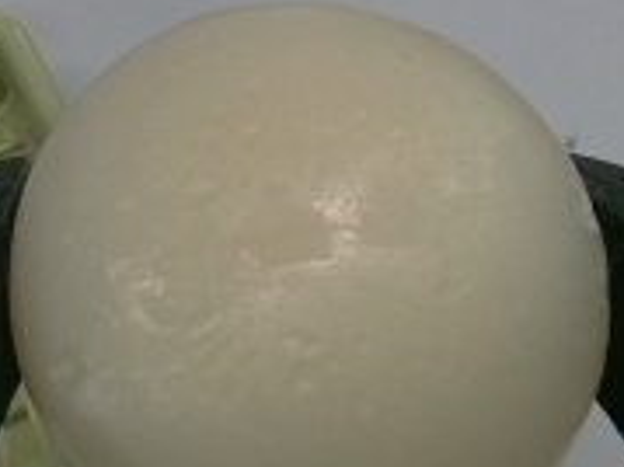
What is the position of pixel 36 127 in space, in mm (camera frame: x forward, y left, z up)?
(175, 66, 25)

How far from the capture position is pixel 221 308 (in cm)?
7.0

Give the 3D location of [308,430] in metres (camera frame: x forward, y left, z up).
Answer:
(0.069, 0.001, -0.017)

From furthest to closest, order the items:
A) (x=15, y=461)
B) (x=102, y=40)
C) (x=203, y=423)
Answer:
(x=102, y=40) → (x=15, y=461) → (x=203, y=423)

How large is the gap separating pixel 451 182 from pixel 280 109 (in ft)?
0.059

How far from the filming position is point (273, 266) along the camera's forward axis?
71mm

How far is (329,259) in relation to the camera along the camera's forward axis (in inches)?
2.80

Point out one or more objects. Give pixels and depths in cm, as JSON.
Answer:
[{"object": "round cream soap ball", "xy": [308, 294], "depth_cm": 7.0}]

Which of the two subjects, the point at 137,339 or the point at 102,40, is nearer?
the point at 137,339

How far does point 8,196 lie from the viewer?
0.081 metres

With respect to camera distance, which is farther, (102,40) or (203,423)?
(102,40)

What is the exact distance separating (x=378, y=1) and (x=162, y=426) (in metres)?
0.194

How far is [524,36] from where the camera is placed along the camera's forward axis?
23.8 centimetres

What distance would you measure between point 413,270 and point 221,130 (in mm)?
23

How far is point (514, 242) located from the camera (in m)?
0.076

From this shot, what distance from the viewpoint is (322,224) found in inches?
2.83

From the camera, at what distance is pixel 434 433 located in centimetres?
7.1

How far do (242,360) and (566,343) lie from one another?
3.2cm
